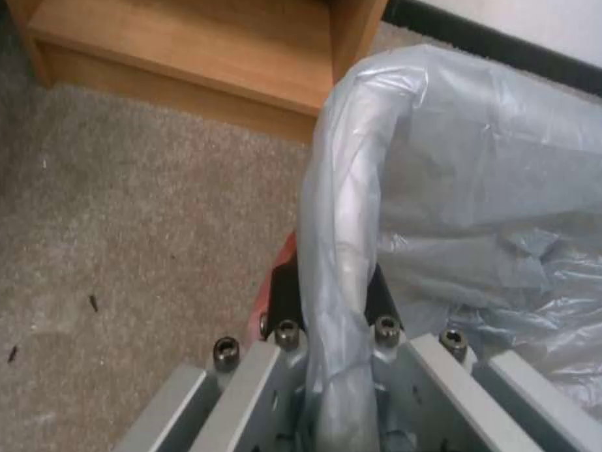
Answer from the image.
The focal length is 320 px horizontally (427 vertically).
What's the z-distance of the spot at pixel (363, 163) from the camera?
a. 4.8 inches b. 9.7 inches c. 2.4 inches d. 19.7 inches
a

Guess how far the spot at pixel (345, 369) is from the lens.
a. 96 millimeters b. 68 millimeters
a

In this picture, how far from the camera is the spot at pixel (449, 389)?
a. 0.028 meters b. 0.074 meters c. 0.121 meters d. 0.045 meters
b

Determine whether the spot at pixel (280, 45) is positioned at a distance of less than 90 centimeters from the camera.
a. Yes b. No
a

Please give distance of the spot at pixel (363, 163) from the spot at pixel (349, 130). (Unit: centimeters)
1.2 centimeters

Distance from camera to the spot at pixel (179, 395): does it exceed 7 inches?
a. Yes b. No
b

